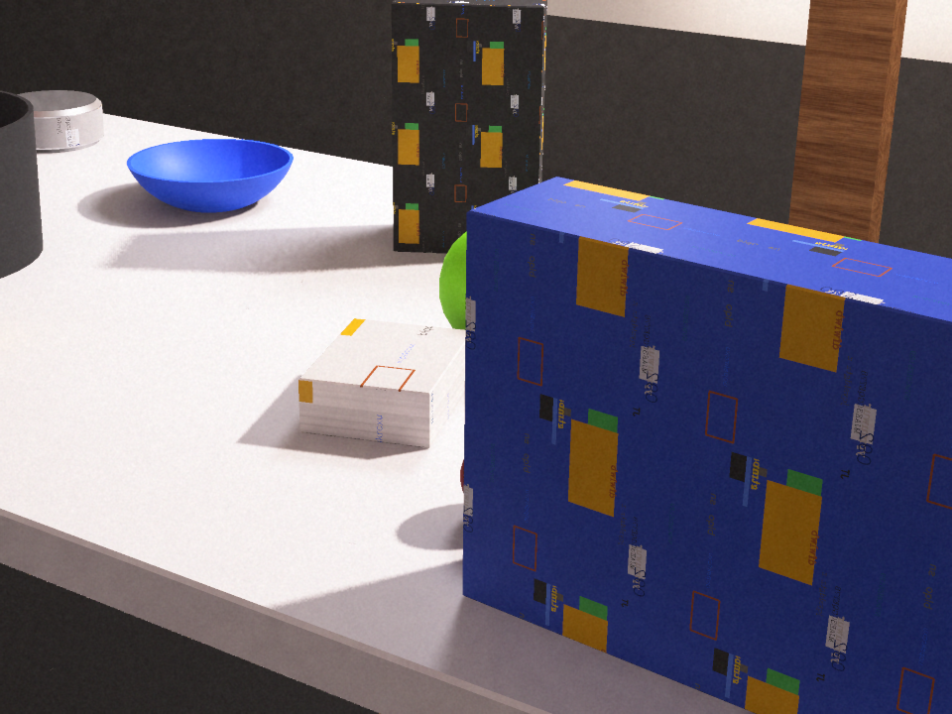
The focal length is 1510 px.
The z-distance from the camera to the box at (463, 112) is 98.5 cm.
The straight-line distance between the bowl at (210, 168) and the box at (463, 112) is 26.5 cm.
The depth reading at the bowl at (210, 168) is 116.3 cm.
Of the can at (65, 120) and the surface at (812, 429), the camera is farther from the can at (65, 120).
